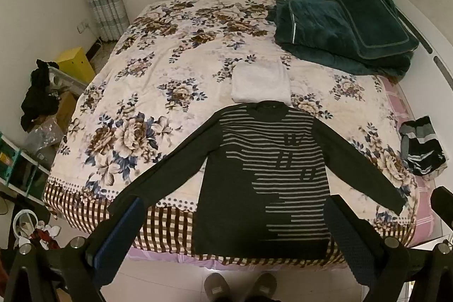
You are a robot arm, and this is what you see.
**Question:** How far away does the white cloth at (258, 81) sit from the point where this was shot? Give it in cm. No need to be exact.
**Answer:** 93 cm

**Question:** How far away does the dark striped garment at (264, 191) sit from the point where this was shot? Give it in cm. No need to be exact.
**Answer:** 67 cm

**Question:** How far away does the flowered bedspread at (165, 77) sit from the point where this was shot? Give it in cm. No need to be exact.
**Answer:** 99 cm

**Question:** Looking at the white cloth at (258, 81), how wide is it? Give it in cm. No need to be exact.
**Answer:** 26 cm

